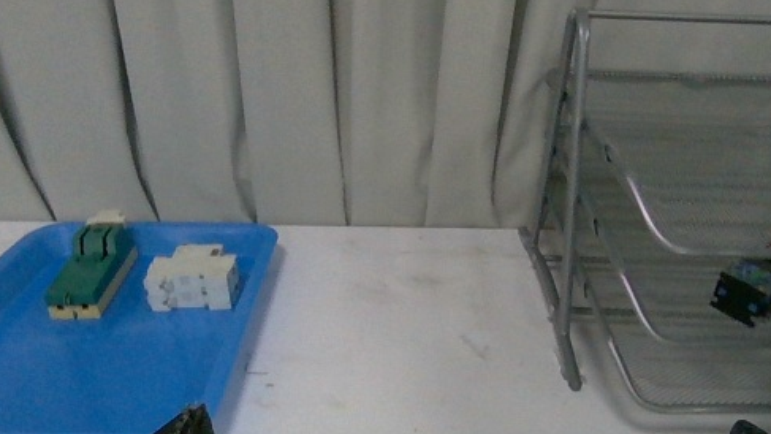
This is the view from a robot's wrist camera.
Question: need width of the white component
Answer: 82 millimeters.

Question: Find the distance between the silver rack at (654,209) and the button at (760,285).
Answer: 84 millimeters.

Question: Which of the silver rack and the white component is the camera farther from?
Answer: The white component.

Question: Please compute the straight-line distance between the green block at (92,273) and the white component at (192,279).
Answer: 102 millimeters.

